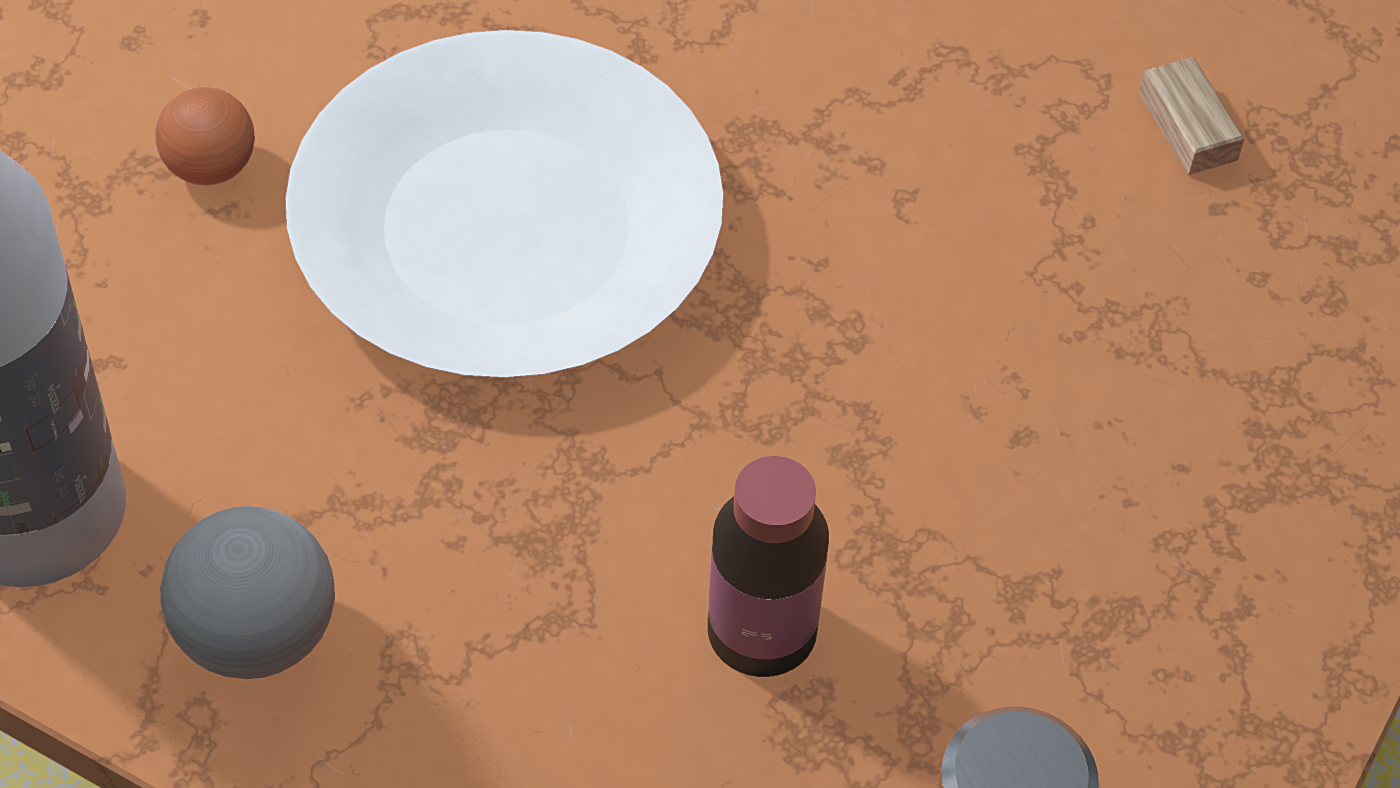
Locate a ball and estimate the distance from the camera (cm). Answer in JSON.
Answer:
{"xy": [205, 136], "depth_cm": 120.3}

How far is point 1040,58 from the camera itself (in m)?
1.290

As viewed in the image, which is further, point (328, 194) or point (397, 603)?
point (328, 194)

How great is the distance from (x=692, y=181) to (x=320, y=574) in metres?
0.261

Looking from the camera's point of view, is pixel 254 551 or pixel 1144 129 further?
pixel 1144 129

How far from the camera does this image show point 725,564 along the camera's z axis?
1052mm

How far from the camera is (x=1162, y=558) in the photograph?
1144mm

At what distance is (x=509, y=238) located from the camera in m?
1.220

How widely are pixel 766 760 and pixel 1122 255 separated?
29.4 centimetres

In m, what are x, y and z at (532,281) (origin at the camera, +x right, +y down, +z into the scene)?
(-0.072, -0.048, 1.207)

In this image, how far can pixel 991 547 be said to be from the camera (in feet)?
3.755

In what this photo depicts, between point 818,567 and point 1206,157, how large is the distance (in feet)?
1.029

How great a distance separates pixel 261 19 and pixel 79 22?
83 mm

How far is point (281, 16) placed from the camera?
1292 mm

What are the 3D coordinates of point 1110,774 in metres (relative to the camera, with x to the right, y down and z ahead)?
(0.159, 0.148, 1.089)

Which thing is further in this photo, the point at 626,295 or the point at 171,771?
the point at 626,295

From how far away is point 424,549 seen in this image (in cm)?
113.7

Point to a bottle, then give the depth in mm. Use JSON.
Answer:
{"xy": [767, 569], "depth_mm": 1044}

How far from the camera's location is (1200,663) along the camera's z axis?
1.118 metres
